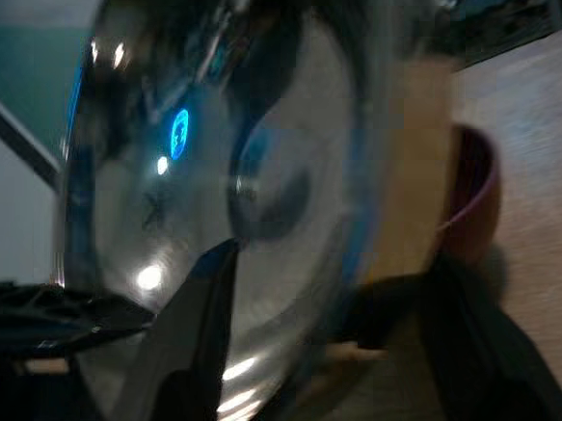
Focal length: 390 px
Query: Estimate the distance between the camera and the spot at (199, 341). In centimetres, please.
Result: ~7 centimeters
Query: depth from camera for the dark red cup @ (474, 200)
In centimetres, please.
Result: ~15 centimeters
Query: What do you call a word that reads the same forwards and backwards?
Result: It is called a palindrome.
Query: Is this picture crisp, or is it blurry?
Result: Quite blurry
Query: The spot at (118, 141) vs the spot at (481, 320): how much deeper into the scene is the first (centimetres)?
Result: ~15 centimeters
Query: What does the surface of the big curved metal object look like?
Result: It is smooth and mirror-like, with bright reflections on it.
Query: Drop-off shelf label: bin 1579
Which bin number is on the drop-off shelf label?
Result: Bin 1579
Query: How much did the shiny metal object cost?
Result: Can't tell from the photo
